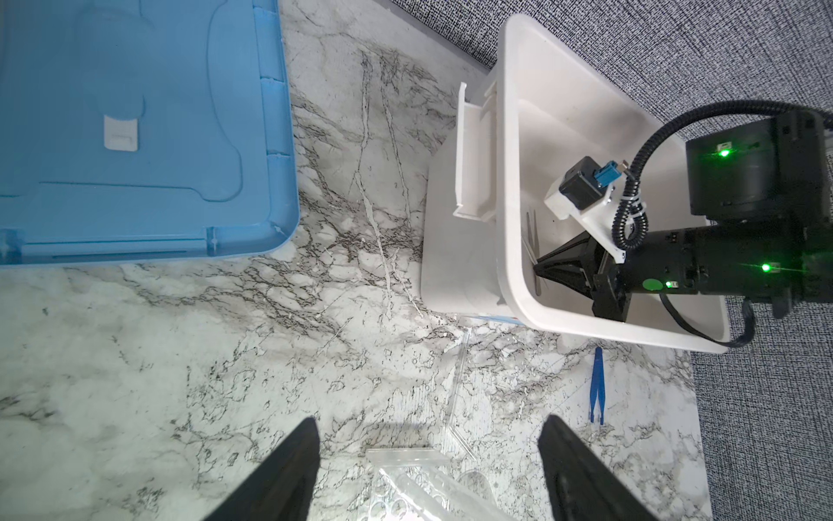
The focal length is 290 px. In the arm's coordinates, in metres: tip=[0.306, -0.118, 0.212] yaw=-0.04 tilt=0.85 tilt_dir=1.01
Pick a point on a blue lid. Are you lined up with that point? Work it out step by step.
Blue lid: pixel (149, 153)
Where the gripper would land, going straight down: (315, 377)
Gap right in the picture ≈ -0.143 m
Gap up in the picture ≈ 0.168 m
Picture right, in the arm's axes = (cos(yaw), sin(yaw)) = (cos(-0.04), sin(-0.04)) = (0.999, -0.040)
Picture up, in the arm's axes = (-sin(yaw), cos(yaw)) = (0.040, 0.999)
Move = gap right * picture right + gap up * picture up = -0.143 * (0.999, -0.040) + 0.168 * (0.040, 0.999) = (-0.136, 0.174) m
Goal = tip + move = (0.306, -0.118) + (-0.136, 0.174) = (0.170, 0.056) m
Length of the move = sqrt((-0.136)^2 + 0.174^2) = 0.221 m
Lined up (within 0.02 m)? 0.221 >= 0.02, so no
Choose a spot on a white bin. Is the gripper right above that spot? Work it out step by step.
White bin: pixel (545, 114)
Where the gripper would land, going straight down: (315, 377)
Gap right in the picture ≈ 0.193 m
Gap up in the picture ≈ 0.253 m
Picture right, in the arm's axes = (cos(yaw), sin(yaw)) = (cos(-0.04), sin(-0.04)) = (0.999, -0.040)
Picture up, in the arm's axes = (-sin(yaw), cos(yaw)) = (0.040, 0.999)
Move = gap right * picture right + gap up * picture up = 0.193 * (0.999, -0.040) + 0.253 * (0.040, 0.999) = (0.203, 0.245) m
Goal = tip + move = (0.306, -0.118) + (0.203, 0.245) = (0.509, 0.127) m
Length of the move = sqrt(0.203^2 + 0.245^2) = 0.318 m
Lined up (within 0.02 m)? 0.318 >= 0.02, so no
